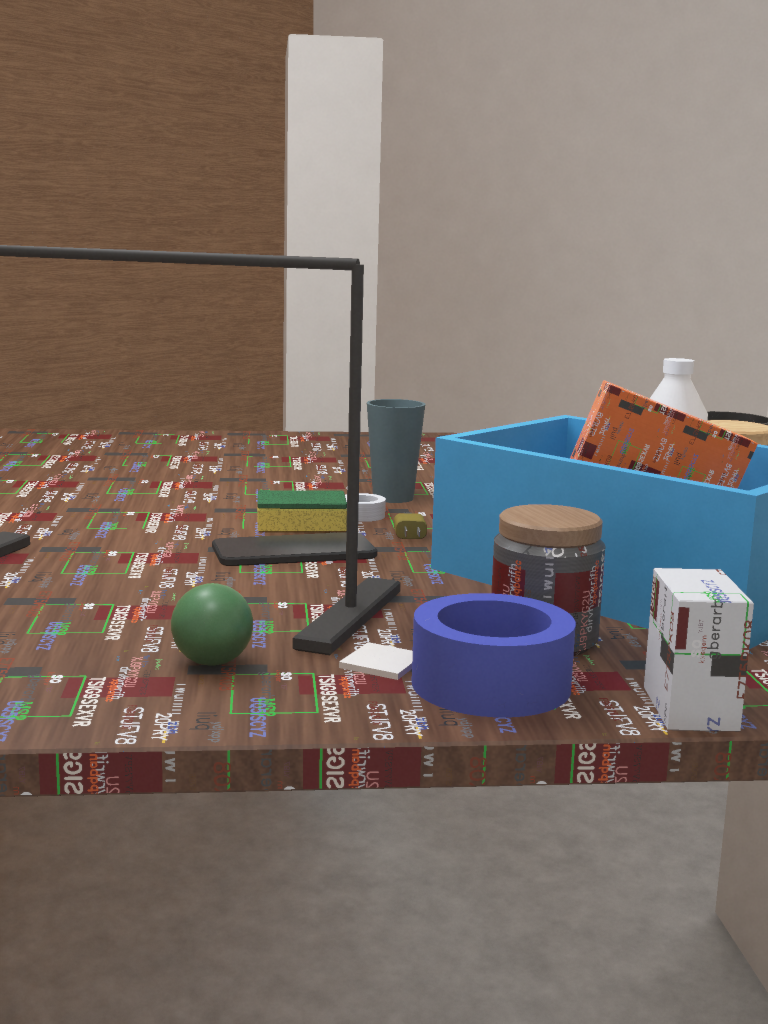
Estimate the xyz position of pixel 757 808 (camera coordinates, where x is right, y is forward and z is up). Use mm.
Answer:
(583, 1853, -463)

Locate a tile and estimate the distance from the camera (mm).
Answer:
(379, 661), 829 mm

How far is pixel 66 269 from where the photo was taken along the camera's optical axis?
3.87 meters

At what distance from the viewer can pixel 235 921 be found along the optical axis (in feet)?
6.43

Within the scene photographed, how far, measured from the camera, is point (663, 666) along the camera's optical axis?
0.75 m

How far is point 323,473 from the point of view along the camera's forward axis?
4.790 feet

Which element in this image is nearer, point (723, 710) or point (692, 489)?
point (723, 710)

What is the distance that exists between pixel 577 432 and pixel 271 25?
12.067 feet

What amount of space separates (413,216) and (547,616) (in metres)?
3.75

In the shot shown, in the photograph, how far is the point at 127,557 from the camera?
108.0 centimetres

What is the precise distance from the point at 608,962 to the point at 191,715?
1.36 m

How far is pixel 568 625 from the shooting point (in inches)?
30.77

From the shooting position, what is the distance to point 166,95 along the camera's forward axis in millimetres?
4058

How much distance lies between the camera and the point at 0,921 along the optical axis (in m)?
1.94

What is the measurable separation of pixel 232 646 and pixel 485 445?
1.040ft

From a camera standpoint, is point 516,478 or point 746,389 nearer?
point 516,478

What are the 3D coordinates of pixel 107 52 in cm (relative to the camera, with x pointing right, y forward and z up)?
(-89.7, 385.0, 149.1)

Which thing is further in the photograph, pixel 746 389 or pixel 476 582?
pixel 746 389
